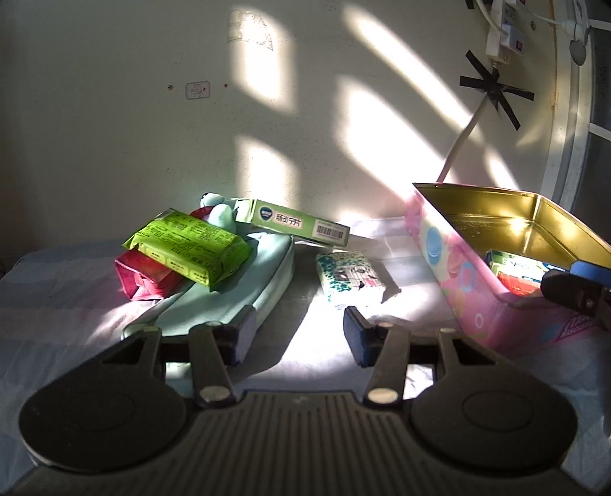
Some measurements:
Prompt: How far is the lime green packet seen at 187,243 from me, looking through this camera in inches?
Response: Maybe 11.1 inches.

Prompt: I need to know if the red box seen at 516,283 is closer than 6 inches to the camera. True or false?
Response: false

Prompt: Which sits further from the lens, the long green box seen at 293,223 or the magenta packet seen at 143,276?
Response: It's the long green box.

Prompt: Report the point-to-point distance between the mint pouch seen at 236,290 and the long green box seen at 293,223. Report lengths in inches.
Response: Roughly 3.7 inches in a straight line.

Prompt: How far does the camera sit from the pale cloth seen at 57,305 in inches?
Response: 10.2 inches, roughly.

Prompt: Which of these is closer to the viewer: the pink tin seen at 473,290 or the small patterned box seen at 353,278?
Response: The pink tin, by the look of it.

